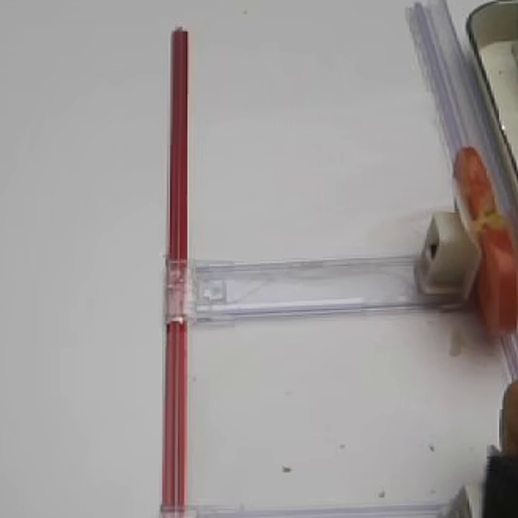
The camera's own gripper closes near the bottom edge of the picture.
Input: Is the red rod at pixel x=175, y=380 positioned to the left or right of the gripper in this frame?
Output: left
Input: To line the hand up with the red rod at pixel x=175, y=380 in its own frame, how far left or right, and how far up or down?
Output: left 2 centimetres; down 9 centimetres
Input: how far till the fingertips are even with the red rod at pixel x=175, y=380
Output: 24 centimetres
